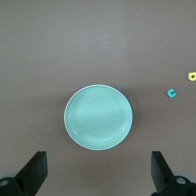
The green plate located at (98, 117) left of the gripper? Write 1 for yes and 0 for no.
1

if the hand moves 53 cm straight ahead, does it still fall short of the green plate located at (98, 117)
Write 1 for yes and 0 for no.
0

